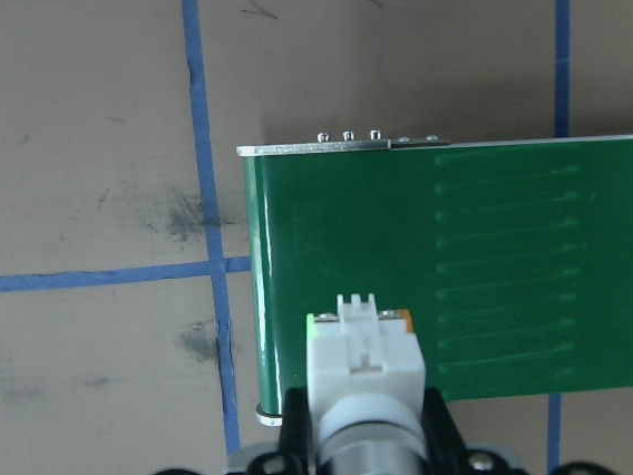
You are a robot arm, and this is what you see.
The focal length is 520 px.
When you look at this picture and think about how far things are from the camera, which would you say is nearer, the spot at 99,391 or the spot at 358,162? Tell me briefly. That would be the spot at 358,162.
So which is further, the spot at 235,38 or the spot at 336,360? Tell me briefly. The more distant is the spot at 235,38.
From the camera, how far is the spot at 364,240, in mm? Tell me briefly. Somewhere near 286 millimetres.
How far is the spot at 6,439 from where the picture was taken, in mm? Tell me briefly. The depth is 368 millimetres.
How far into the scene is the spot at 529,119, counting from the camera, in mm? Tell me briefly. About 345 millimetres from the camera.
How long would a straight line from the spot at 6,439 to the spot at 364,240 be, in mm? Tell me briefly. About 296 millimetres, straight-line.
